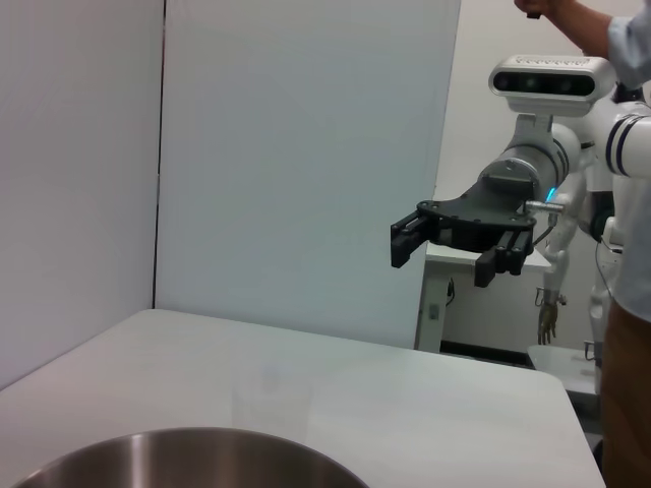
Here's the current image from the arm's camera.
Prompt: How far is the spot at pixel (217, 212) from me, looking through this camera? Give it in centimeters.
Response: 91.2 cm

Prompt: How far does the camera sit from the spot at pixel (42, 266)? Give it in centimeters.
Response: 69.3 cm

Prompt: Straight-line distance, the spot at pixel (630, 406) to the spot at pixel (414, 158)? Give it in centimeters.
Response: 74.1 cm

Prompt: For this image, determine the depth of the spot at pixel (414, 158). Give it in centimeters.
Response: 82.7 cm

